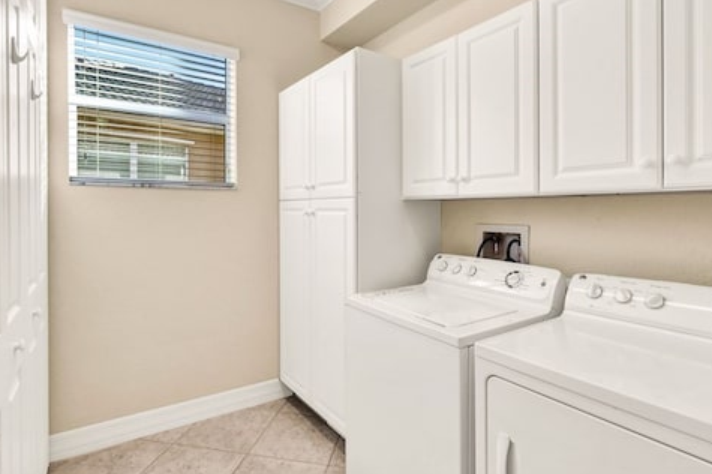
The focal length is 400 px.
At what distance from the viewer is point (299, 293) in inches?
98.8

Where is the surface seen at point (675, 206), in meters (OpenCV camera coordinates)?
(1.14, -0.11, 1.44)

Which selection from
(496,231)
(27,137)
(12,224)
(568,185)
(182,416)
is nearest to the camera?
(12,224)

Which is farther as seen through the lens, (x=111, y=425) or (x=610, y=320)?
(x=111, y=425)

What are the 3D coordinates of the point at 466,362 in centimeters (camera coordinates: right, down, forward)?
(36, 41, 132)

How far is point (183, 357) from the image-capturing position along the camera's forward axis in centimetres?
245

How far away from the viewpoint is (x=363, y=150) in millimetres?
1995

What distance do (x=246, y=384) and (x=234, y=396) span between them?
10 cm

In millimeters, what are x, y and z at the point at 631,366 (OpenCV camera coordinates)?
(754, 352, 1116)

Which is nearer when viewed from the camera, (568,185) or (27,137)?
(27,137)

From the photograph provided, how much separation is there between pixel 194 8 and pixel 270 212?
4.41 ft

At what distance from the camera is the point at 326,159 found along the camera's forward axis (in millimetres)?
2199

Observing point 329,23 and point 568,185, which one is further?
point 329,23

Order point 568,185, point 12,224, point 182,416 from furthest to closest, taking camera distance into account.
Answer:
1. point 182,416
2. point 568,185
3. point 12,224

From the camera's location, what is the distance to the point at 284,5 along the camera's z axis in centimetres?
270

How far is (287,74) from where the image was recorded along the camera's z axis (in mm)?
2743

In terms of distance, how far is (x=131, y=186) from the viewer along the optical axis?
2235mm

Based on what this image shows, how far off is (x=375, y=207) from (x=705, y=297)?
1306 millimetres

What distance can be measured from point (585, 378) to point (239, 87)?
243 cm

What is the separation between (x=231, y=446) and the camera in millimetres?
2245

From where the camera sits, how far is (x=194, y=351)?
2.48 metres

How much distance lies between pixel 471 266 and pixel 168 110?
196cm

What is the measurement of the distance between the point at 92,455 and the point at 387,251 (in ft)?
6.29
